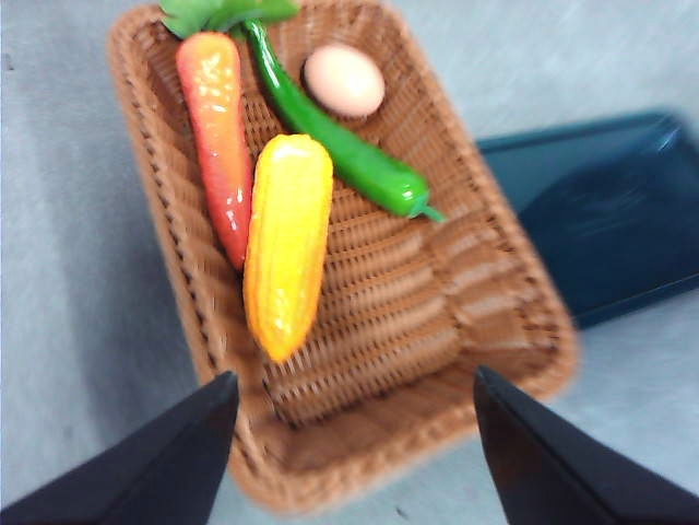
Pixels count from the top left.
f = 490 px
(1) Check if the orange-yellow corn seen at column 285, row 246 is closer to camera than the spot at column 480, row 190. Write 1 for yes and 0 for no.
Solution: 1
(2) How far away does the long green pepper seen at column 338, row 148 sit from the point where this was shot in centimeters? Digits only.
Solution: 33.4
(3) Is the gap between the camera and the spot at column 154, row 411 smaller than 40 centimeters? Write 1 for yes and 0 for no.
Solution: 1
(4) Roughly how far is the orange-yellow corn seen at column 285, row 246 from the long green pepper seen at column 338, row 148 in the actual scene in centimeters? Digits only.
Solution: 9.6
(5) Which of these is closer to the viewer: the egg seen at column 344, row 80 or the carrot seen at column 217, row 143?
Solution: carrot
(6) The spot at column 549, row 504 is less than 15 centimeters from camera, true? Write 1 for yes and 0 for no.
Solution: 1
